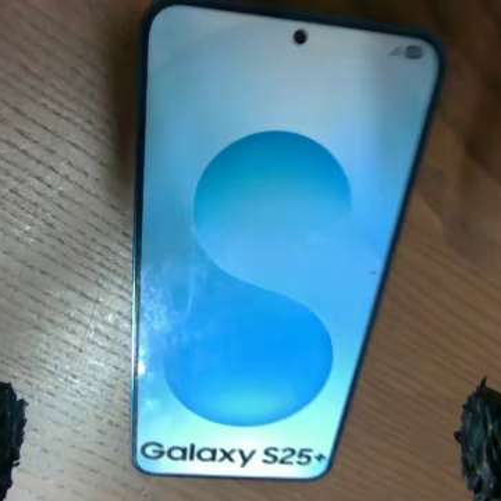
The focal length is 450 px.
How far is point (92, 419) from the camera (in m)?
0.16
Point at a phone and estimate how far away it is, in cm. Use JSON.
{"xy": [287, 96], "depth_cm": 11.2}
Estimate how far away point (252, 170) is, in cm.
11.9
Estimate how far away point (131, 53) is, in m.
0.11
